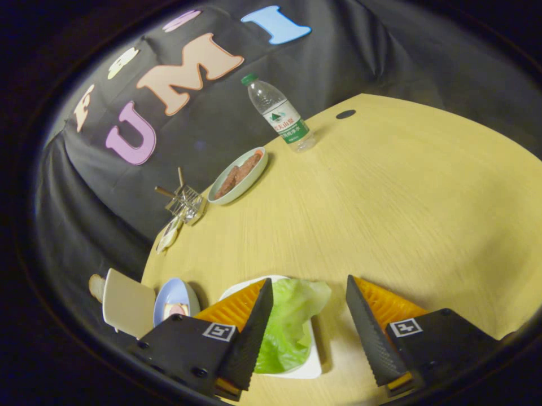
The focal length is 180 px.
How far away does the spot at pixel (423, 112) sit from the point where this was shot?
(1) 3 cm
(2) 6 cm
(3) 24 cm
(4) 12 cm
(3)
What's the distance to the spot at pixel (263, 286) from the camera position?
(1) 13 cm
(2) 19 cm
(1)
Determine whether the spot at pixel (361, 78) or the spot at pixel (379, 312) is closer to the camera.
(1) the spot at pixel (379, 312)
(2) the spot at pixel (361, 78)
(1)
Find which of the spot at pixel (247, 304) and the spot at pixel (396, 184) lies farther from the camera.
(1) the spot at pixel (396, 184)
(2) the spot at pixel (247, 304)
(1)
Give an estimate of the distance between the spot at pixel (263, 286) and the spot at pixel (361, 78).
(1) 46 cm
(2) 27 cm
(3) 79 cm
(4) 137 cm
(3)
